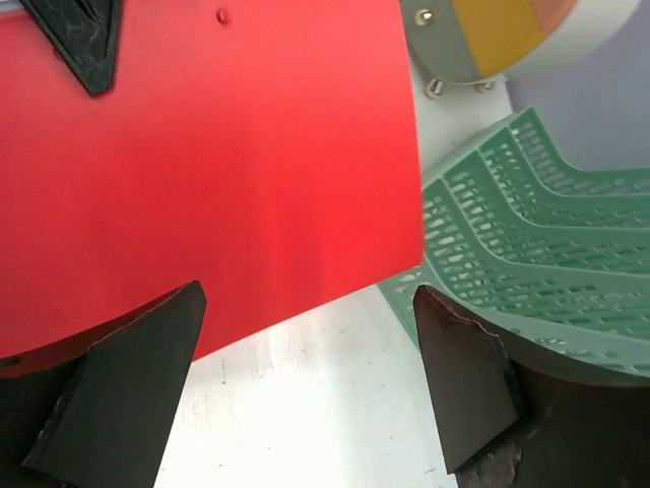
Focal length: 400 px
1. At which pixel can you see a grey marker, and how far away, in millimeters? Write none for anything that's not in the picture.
none
